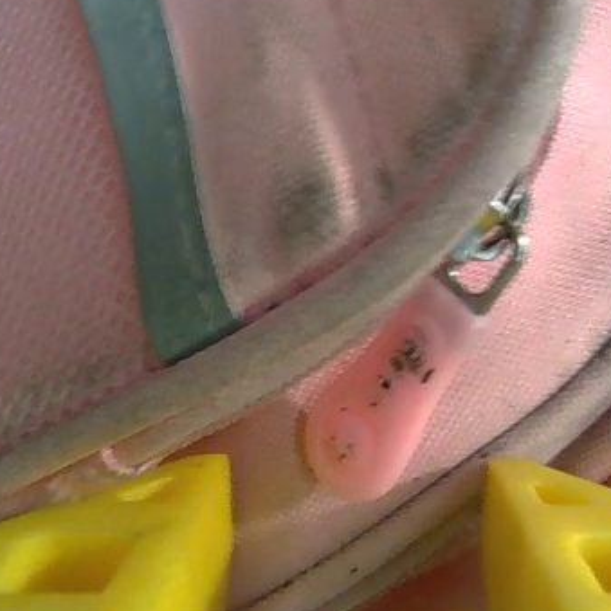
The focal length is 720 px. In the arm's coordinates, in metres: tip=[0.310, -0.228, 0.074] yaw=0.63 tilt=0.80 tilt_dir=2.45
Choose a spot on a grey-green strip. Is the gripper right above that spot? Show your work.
Grey-green strip: at (181, 296)
Going straight down, the gripper lands at: (355, 496)
Gap right in the image: about -0.014 m
Gap up in the image: about 0.023 m
Image right, in the arm's axes = (cos(yaw), sin(yaw)) = (cos(0.63), sin(0.63)) = (0.808, 0.589)
Image up, in the arm's axes = (-sin(yaw), cos(yaw)) = (-0.589, 0.808)
Move = gap right * image right + gap up * image up = -0.014 * (0.808, 0.589) + 0.023 * (-0.589, 0.808) = (-0.025, 0.010) m
New position = tip + move = (0.310, -0.228) + (-0.025, 0.010) = (0.285, -0.218) m
Length of the move = sqrt((-0.025)^2 + 0.010^2) = 0.027 m
Lined up (within 0.02 m)? 0.027 >= 0.02, so no
